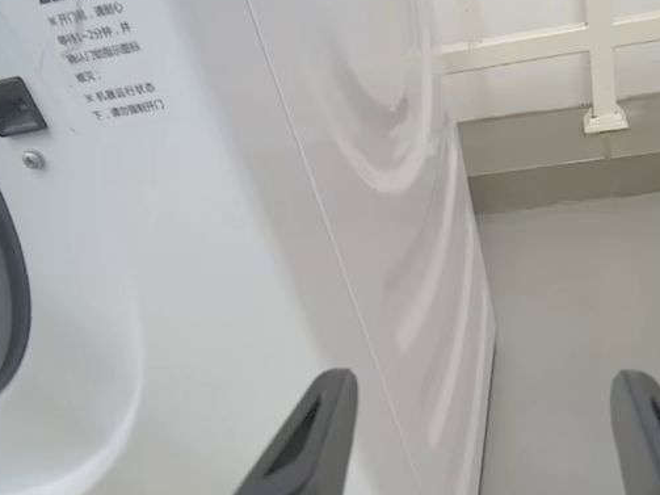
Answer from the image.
Q: Camera distance of the spot at <318, 54>? Use m.
A: I'd say 0.334 m.
Q: Work out how far the spot at <189, 139> is from the camera's viewpoint. Use m.
A: Its depth is about 0.261 m.
Q: Estimate the camera's range to the spot at <595, 173>. Use m.
A: About 0.959 m.
